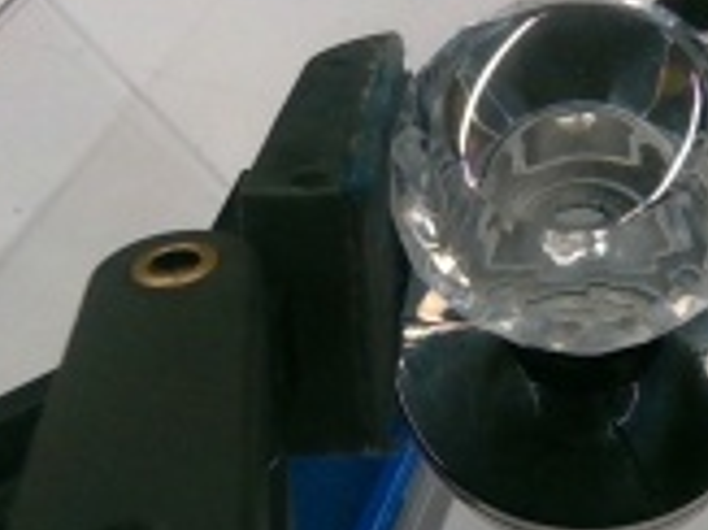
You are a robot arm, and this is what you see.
**Question:** What's the as-the-crow-flies distance from the spot at pixel column 193, row 358 to the crystal-knobbed stamp at pixel column 584, row 175?
**Answer:** 4.5 cm

**Question:** How much distance separates the camera from the spot at pixel column 445, row 362?
**Answer:** 12.0 cm

**Question:** How far into the scene is the spot at pixel column 67, row 314, counting from the camera?
**Answer:** 29.9 cm

